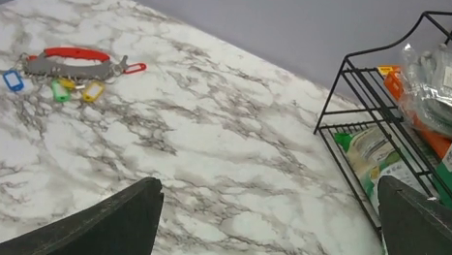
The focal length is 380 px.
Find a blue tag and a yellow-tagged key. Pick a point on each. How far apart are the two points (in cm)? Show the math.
Blue tag: at (13, 79), depth ≈ 64.7 cm
Yellow-tagged key: at (94, 88), depth ≈ 67.1 cm
Offset in the image plane ≈ 13.0 cm
Depth offset = 67.1 - 64.7 = 2.4 cm
Straight-line distance = sqrt(offset in the image plane^2 + depth offset^2) = sqrt(13.0^2 + 2.4^2) = 13.2 cm
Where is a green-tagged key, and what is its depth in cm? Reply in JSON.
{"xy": [60, 93], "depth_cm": 64.5}
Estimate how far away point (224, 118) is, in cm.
68.1
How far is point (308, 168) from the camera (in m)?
0.636
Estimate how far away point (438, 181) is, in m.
0.441
